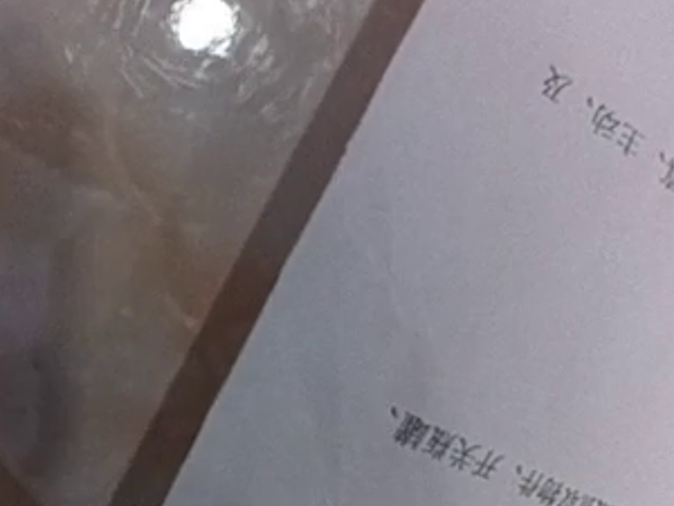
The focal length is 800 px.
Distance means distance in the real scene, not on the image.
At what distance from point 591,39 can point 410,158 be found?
0.03m

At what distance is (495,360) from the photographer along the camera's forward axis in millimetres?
101

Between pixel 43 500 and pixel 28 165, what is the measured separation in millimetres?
42

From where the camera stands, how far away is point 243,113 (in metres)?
0.09

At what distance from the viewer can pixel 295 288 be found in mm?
92

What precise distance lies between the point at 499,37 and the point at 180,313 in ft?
0.17

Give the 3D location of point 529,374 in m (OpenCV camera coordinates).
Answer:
(0.026, 0.016, 0.103)

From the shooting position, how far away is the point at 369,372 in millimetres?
96

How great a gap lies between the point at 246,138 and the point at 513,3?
1.48 inches

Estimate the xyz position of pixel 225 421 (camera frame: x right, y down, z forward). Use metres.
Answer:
(-0.013, 0.020, 0.091)

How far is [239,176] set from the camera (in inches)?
3.61

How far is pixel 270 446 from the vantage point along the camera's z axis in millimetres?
93

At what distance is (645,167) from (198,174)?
0.06m

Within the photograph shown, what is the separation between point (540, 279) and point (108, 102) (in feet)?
0.19

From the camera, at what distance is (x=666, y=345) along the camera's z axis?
0.11 metres

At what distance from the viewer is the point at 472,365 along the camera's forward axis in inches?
3.95

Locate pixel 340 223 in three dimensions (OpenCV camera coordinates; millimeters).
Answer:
(0, -3, 93)

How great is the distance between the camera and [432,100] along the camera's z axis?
0.09 meters
